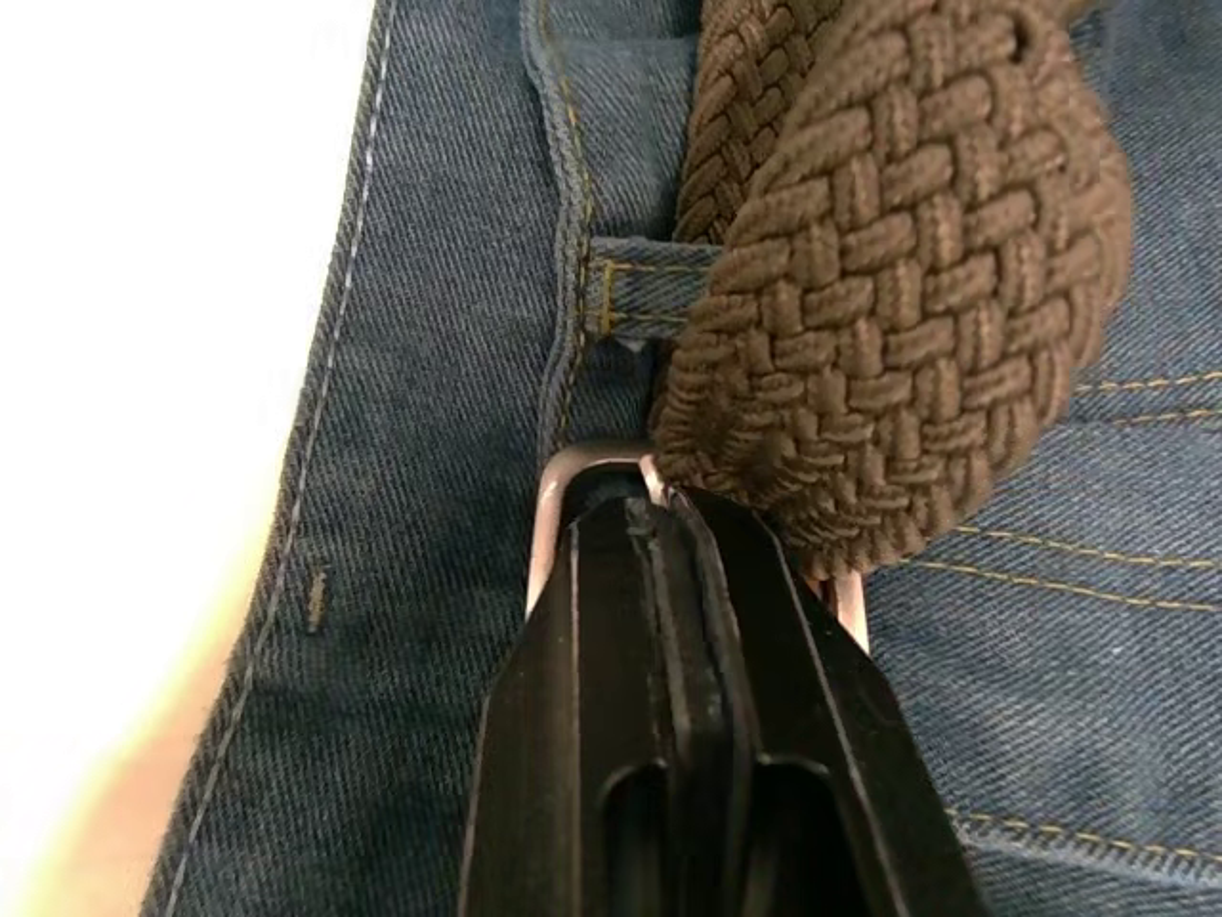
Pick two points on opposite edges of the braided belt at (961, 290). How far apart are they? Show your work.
True size ~ 3.4 cm
Edge pixels: (717, 262), (1113, 308)
Size in pixels = sqrt((1113 - 717)**2 + (308 - 262)**2) = 399 px
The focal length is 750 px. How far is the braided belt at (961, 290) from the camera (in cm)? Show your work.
Depth = focal length * true size / size in pixels = 750 * 3.4 / 399 = 6.4 cm
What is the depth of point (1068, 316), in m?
0.061
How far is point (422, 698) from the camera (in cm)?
9.0
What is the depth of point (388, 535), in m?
0.095
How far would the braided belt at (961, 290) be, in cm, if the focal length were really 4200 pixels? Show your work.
Depth = focal length * true size / size in pixels = 4200 * 3.4 / 399 = 35.8 cm
